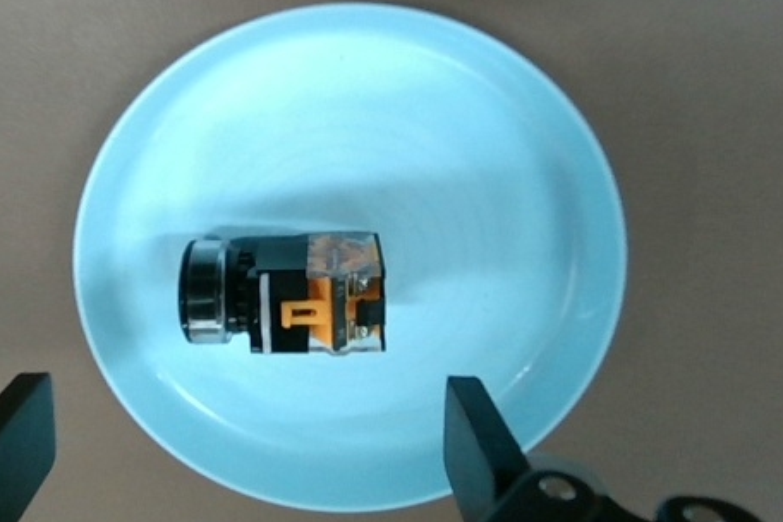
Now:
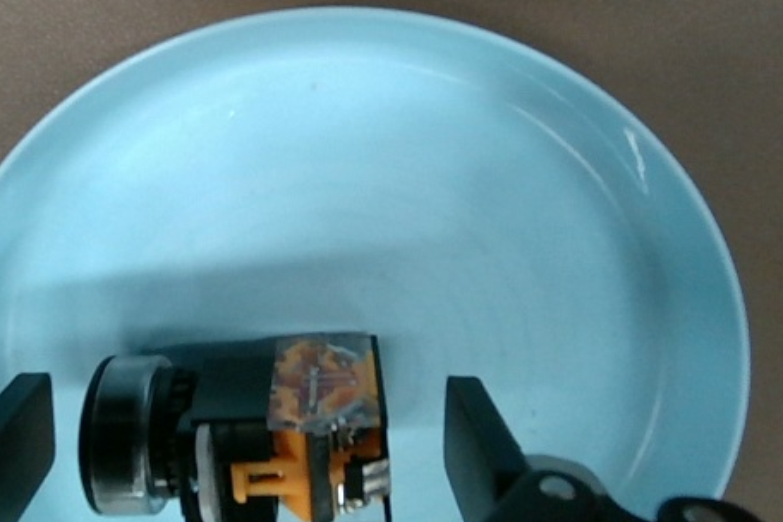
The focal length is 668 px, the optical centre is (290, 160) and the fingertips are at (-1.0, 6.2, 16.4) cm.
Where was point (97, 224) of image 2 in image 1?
[187, 148]
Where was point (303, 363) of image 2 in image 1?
[327, 246]
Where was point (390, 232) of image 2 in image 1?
[390, 160]
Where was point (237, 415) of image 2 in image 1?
[286, 268]
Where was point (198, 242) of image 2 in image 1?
[258, 162]
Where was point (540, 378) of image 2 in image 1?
[490, 270]
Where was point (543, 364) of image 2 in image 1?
[493, 261]
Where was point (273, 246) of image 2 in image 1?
[310, 166]
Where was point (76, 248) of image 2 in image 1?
[172, 164]
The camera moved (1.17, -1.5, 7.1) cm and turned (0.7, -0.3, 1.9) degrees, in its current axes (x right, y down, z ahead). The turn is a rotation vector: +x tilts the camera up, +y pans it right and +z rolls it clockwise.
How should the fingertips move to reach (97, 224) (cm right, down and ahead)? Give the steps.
Match in image 1: (187, 148)
Lens distortion: small
Without the rotation = (187, 148) rotated by (-0.7, 0.3, -1.9) degrees = (190, 160)
Shift in x = 190 - 97 = 93 px
Pixels from centre = 190 - 290 = -100 px
Depth = (focal length × move right - pixels from centre × move ahead) / shift = (668 × 1.17 - (-100) × 7.1) / 93 = (781.56 - (-710)) / 93 = 1491.56 / 93 = 16.0 cm
Right of the camera = (x - centre x) × depth / focal length = (97 - 290) × 16.0 / 668 = -4.6 cm
Down from the camera = (y - centre y) × depth / focal length = (224 - 160) × 16.0 / 668 = 1.5 cm
Offset = (right, down, depth) - fingertips = (-4.6, 1.5, 16.0) - (-1.0, 6.2, 16.4) = (-3.6, -4.7, -0.4) cm
Would the fingertips close on that exact spot? no
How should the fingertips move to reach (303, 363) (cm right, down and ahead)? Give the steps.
Match in image 1: (327, 246)
Lens distortion: small
Without the rotation = (327, 246) rotated by (-0.7, 0.3, -1.9) degrees = (334, 253)
Shift in y = 253 - 363 = -110 px
Pixels from centre = 253 - 160 = 93 px
Depth = (focal length × move down - pixels from centre × move ahead) / shift = (668 × (-1.5) - 93 × 7.1) / (-110) = (-1002 - 660.3) / (-110) = -1662.3 / (-110) = 15.1 cm
Right of the camera = (x - centre x) × depth / focal length = (303 - 290) × 15.1 / 668 = 0.3 cm
Down from the camera = (y - centre y) × depth / focal length = (363 - 160) × 15.1 / 668 = 4.6 cm
Offset = (right, down, depth) - fingertips = (0.3, 4.6, 15.1) - (-1.0, 6.2, 16.4) = (1.3, -1.6, -1.3) cm
Would the fingertips close on that exact spot? maybe
